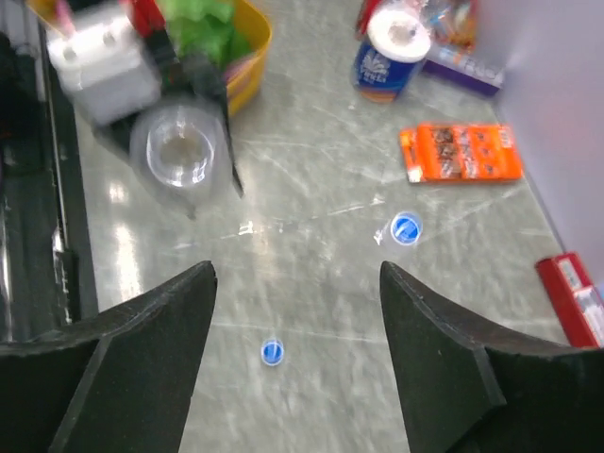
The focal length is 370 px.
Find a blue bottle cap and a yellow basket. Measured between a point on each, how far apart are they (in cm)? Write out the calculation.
Blue bottle cap: at (271, 353), depth ≈ 48.8 cm
Yellow basket: at (252, 23), depth ≈ 53.3 cm
Offset in the image plane ≈ 46.3 cm
Depth offset = 53.3 − 48.8 = 4.5 cm
Distance = √(offset in the image plane² + depth offset²) = √(46.3² + 4.5²) = 46.5 cm
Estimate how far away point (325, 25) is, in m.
0.689
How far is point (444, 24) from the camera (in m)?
0.683
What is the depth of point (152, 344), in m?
0.091
